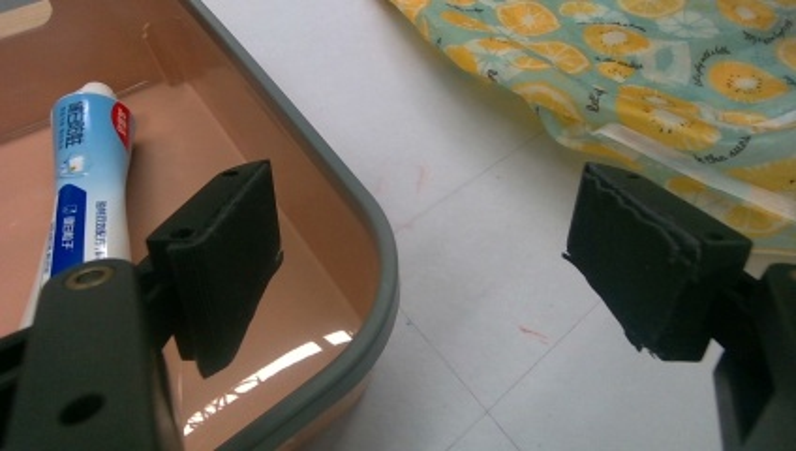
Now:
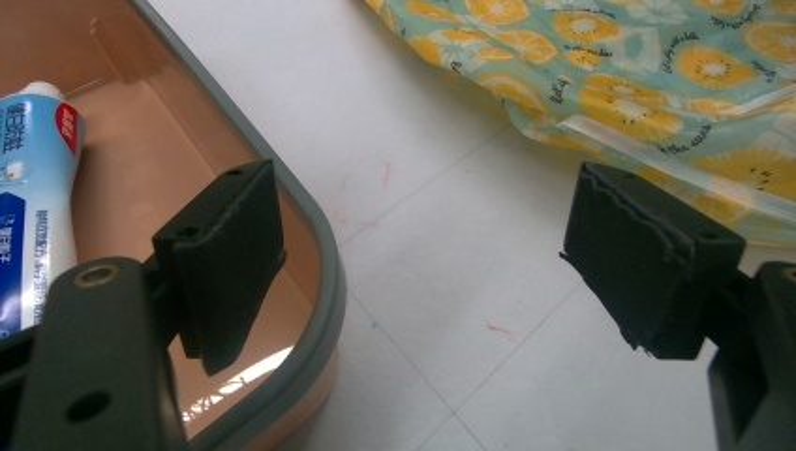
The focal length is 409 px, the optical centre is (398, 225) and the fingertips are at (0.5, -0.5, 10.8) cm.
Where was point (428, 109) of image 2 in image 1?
[461, 116]
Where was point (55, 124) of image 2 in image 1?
[111, 122]
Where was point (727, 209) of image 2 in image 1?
[765, 220]
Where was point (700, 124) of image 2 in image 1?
[738, 135]
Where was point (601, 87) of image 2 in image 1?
[635, 97]
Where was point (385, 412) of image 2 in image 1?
[420, 409]
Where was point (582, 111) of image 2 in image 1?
[619, 120]
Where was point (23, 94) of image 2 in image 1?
[81, 94]
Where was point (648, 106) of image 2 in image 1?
[685, 116]
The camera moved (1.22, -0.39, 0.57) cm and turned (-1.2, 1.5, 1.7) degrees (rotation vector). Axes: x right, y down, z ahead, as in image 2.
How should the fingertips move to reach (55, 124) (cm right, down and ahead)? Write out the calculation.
Same point in image 1: (111, 122)
Lens distortion: small
With the camera's turn undone = (111, 122) rotated by (1.2, -1.5, -1.7) degrees = (90, 120)
Parallax in x = 90 - 55 = 35 px
Pixels from centre = 90 - 398 = -308 px
Depth = (focal length * move right - pixels from centre * move ahead) / parallax = (409 * 1.22 - (-308) * 0.57) / 35 = (498.98 - (-175.56)) / 35 = 674.54 / 35 = 19.3 cm
Right of the camera: about -16.4 cm
Down from the camera: about -4.8 cm
Offset = (right, down, depth) - fingertips = (-16.4, -4.8, 19.3) - (0.5, -0.5, 10.8) = (-16.9, -4.3, 8.5) cm
Is that point where the fingertips would close? no
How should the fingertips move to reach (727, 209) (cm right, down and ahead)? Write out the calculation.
Same point in image 1: (765, 220)
Lens distortion: small
With the camera's turn undone = (765, 220) rotated by (1.2, -1.5, -1.7) degrees = (746, 201)
Parallax in x = 746 - 727 = 19 px
Pixels from centre = 746 - 398 = 348 px
Depth = (focal length * move right - pixels from centre * move ahead) / parallax = (409 * 1.22 - 348 * 0.57) / 19 = (498.98 - 198.36) / 19 = 300.62 / 19 = 15.8 cm
Right of the camera: about 12.9 cm
Down from the camera: about -0.6 cm
Offset = (right, down, depth) - fingertips = (12.9, -0.6, 15.8) - (0.5, -0.5, 10.8) = (12.4, -0.1, 5.0) cm
Is that point where the fingertips would close? no
